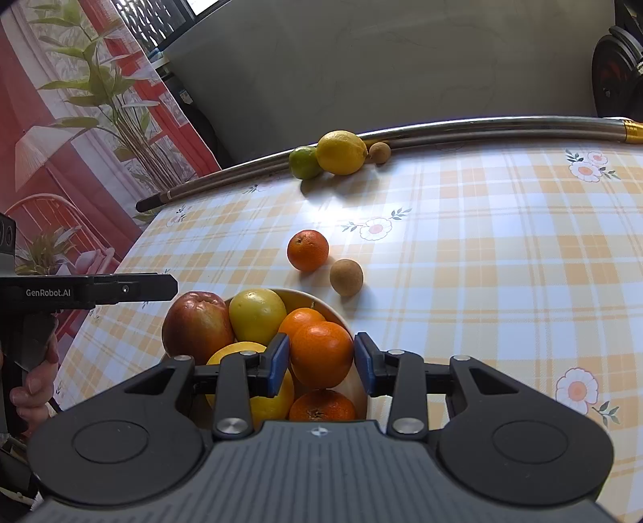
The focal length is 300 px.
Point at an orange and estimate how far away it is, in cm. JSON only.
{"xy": [321, 354], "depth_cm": 12.5}
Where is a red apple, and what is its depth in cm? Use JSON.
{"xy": [197, 325], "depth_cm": 19.3}
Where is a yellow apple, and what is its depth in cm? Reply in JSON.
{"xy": [256, 315], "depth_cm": 20.6}
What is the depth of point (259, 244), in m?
0.341
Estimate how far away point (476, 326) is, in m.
0.177
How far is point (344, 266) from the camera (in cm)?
23.1
